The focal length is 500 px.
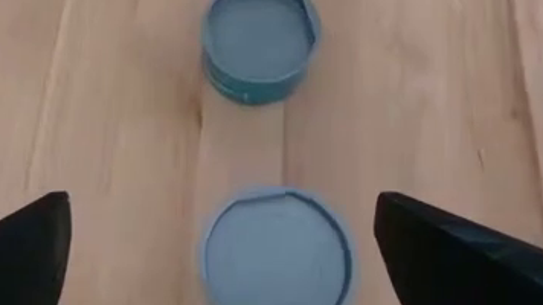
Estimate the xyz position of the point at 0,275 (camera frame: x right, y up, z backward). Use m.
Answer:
(-0.040, -0.018, -0.068)

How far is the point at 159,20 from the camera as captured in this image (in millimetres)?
294

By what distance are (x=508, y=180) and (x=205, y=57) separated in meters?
0.18

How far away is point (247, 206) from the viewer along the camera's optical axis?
8.56 inches

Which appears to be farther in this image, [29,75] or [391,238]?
[29,75]

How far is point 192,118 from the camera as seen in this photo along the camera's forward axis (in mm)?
279

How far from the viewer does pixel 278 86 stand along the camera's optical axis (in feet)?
0.88

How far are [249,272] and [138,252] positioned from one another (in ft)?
0.24

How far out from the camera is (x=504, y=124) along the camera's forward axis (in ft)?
0.99

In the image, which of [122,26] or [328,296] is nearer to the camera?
[328,296]

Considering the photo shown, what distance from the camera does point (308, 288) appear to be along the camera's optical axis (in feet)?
0.70

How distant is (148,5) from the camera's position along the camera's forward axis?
29.5 centimetres

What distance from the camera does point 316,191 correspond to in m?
0.28

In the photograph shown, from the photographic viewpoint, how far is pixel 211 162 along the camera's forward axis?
0.27 m

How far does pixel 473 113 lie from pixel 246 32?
13.7 cm

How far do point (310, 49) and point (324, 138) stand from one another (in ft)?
0.17

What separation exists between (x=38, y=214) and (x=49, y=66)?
218 millimetres

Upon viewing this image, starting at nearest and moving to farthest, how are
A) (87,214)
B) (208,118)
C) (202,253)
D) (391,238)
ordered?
(391,238)
(202,253)
(87,214)
(208,118)

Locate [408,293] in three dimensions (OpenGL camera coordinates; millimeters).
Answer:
(25, -27, -103)

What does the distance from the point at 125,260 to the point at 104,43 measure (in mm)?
129

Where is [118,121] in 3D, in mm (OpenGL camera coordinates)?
(-87, 18, -272)

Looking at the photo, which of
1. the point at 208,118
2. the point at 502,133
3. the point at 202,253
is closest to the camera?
the point at 202,253

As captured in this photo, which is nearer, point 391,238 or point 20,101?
point 391,238
